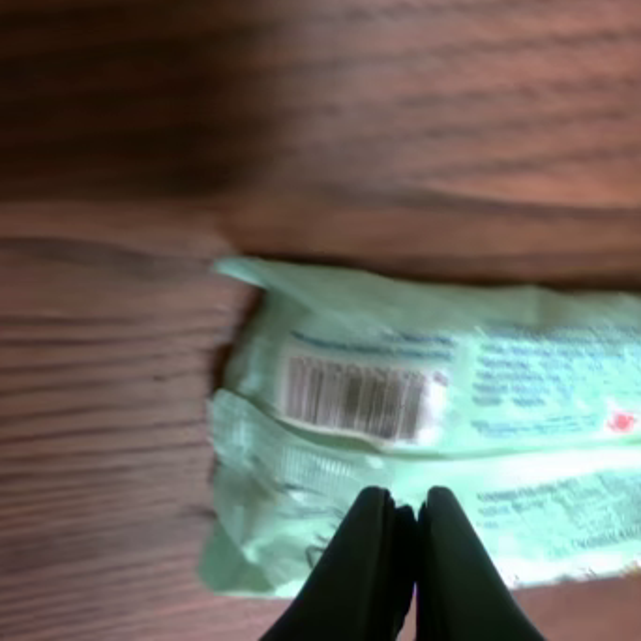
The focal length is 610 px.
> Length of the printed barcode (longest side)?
25 millimeters
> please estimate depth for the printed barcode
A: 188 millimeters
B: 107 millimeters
B
